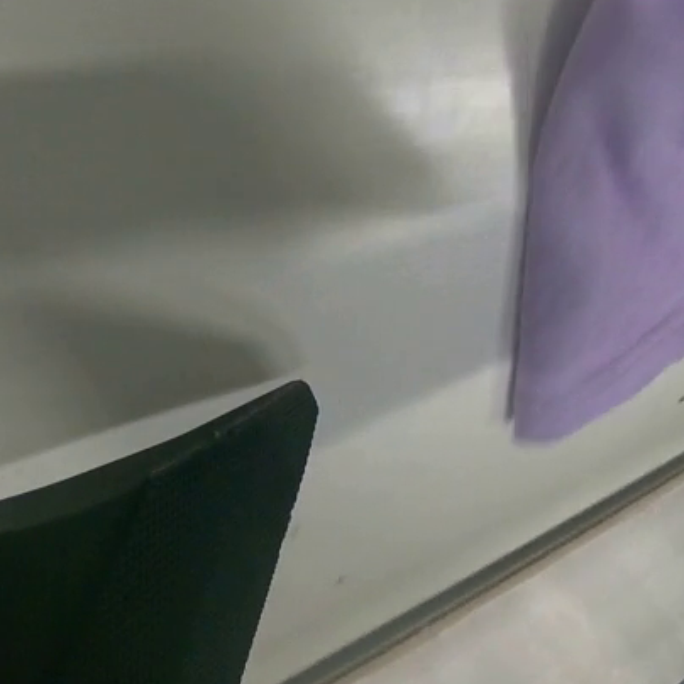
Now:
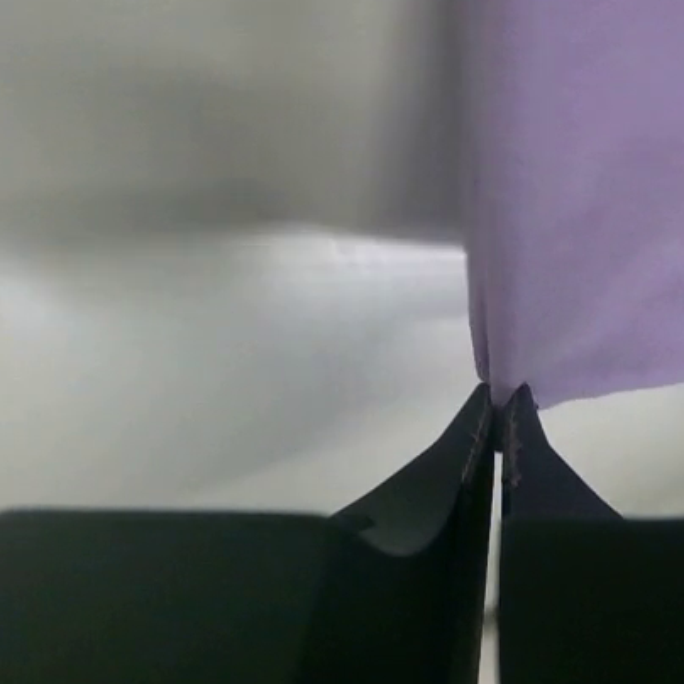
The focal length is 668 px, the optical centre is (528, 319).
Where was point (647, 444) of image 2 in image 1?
[669, 390]
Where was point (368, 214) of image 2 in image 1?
[207, 229]
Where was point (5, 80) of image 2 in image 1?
out of view
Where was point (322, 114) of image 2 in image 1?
[73, 110]
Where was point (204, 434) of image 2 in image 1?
hidden
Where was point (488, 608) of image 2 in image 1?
on the gripper
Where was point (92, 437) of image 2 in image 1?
out of view
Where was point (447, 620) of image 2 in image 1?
on the gripper
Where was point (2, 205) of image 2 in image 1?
out of view
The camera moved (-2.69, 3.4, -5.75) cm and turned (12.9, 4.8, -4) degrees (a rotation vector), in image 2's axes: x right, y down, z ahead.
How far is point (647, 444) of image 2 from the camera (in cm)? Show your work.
Match in image 1: (669, 390)
Lens distortion: small
With the camera's turn undone = (669, 390) rotated by (-12.9, -4.8, 4) degrees = (606, 555)
Parallax in y = 555 - 444 = 111 px
Pixels from centre = 555 - 319 = 236 px
Depth = (focal length * move down - pixels from centre * move ahead) / parallax = (668 * 3.4 - 236 * (-5.75)) / 111 = (2271.2 - (-1357)) / 111 = 3628.2 / 111 = 32.7 cm
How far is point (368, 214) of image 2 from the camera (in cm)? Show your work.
Match in image 1: (207, 229)
Lens distortion: small
With the camera's turn undone = (207, 229) rotated by (-12.9, -4.8, 4) degrees = (140, 354)
Parallax in x = 140 - 368 = -228 px
Pixels from centre = 140 - 528 = -388 px
Depth = (focal length * move right - pixels from centre * move ahead) / parallax = (668 * (-2.69) - (-388) * (-5.75)) / (-228) = (-1796.92 - 2231) / (-228) = -4027.92 / (-228) = 17.7 cm
